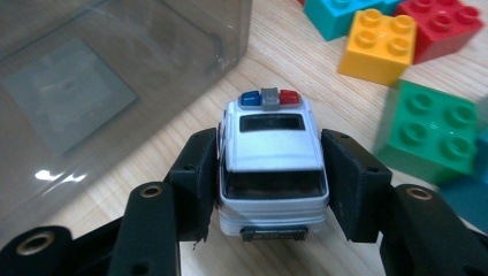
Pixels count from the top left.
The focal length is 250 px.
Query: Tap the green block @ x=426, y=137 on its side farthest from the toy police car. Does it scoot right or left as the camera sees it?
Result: left
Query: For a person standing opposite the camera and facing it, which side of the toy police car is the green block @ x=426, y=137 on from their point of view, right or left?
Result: left
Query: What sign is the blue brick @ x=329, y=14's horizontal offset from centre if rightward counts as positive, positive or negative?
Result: positive
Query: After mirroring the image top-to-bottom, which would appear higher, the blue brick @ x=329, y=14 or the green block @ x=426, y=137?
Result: the green block
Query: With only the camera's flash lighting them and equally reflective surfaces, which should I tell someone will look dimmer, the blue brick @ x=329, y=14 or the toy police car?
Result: the blue brick
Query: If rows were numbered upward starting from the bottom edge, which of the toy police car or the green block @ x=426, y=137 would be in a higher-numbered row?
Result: the green block
